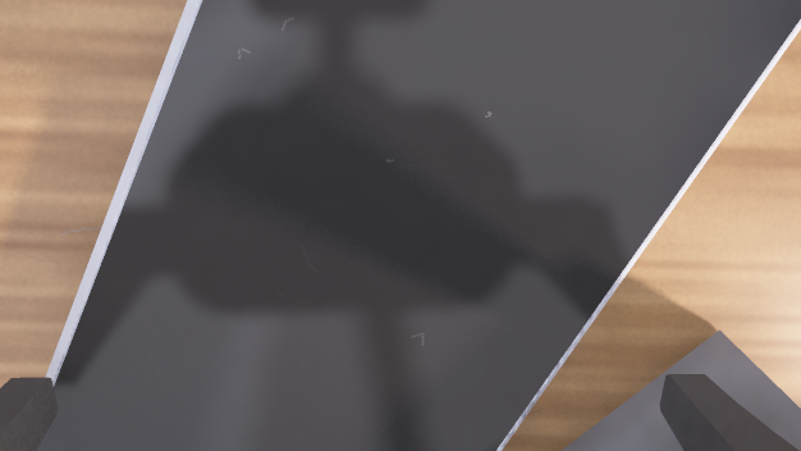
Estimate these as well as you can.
**Question:** Ignoring left-right and up-down, how far ahead of the fingers along the gripper's axis is the spot at (714, 1) in mm?
**Answer:** 6 mm

**Question:** The spot at (714, 1) is on the left or the right of the end effector?
A. left
B. right
**Answer:** B.

**Question:** how far away is the phone from the camera in this shot
A. 92 mm
B. 46 mm
**Answer:** A.

